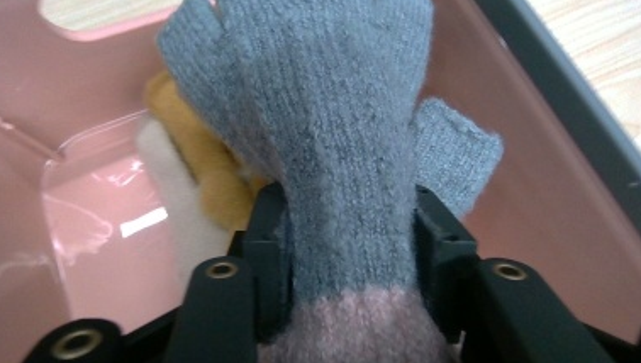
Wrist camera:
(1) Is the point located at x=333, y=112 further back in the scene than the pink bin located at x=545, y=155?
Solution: No
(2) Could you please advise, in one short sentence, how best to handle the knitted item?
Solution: Please grip its fabric gently but securely, taking care not to snag the knit.
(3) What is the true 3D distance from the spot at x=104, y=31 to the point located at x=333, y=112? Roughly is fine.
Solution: 11 cm
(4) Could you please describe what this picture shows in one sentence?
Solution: A black gripper holds a blue-grey knitted item with a mauve end, which looks like a glove, over a pink bin containing mustard-yellow and off-white soft items, with a light wood-grain surface around it.
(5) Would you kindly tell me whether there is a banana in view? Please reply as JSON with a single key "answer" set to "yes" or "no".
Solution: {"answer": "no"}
